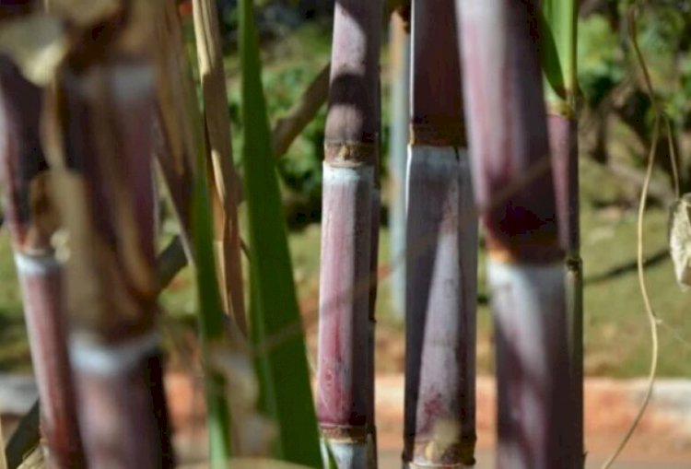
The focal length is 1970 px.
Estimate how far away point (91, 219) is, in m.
0.798
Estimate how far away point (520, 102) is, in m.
0.801
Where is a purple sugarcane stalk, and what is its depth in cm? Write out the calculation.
Location: (110, 241)
Edges: (102, 24), (124, 466)
Apparent size = sqrt((124 - 102)**2 + (466 - 24)**2) = 443 px
Physical size ~ 18.0 cm
Depth = focal length * physical size / apparent size = 1970 * 18.0 / 443 = 80.0 cm
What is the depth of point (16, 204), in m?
0.877
